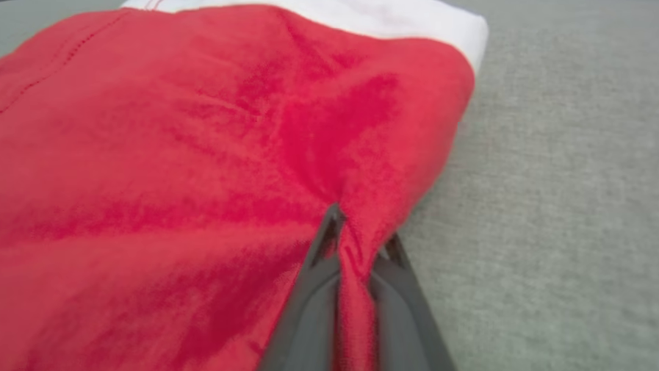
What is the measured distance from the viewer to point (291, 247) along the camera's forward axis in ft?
0.320

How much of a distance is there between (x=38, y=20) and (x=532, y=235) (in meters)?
0.393

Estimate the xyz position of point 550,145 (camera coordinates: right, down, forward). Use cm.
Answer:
(7.8, -1.4, 12.0)

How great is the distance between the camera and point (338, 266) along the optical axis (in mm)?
83

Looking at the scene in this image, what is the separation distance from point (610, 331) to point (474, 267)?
0.115 feet

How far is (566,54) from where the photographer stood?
156mm

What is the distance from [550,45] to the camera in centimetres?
16.4

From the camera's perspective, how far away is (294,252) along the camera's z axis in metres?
0.097

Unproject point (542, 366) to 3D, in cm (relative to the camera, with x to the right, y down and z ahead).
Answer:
(5.0, 4.2, 7.8)

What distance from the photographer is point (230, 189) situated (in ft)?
0.363

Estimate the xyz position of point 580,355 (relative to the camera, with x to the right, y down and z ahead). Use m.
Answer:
(0.059, 0.040, 0.078)

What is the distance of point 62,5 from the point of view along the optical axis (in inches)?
13.04

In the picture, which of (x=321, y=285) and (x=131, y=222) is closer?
(x=321, y=285)

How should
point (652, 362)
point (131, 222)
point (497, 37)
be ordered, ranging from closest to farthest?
point (652, 362), point (131, 222), point (497, 37)

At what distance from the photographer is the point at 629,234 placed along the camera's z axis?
0.307ft

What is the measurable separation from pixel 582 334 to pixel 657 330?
0.018m

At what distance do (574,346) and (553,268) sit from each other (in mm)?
21

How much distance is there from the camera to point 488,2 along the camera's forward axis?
0.208 m

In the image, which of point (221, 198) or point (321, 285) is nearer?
point (321, 285)

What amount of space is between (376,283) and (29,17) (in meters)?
0.401

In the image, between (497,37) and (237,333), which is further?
(497,37)

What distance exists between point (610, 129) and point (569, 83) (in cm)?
3.1

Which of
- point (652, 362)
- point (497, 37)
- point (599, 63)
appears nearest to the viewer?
point (652, 362)
